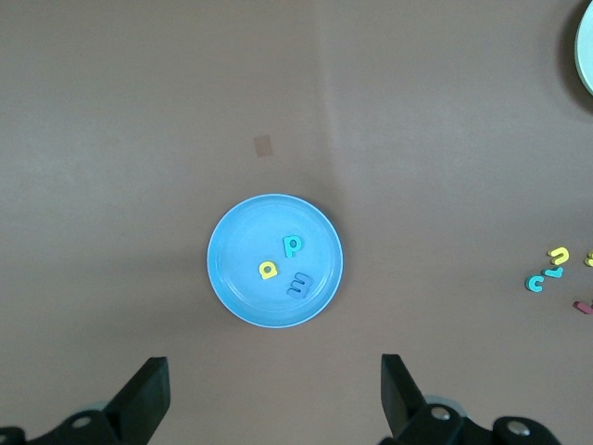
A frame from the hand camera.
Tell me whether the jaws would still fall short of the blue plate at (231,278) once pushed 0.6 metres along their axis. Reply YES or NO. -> NO
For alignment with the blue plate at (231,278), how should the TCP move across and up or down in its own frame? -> left: 0.093 metres, then down: 0.049 metres
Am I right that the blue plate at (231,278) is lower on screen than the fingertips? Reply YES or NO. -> NO
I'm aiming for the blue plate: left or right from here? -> left
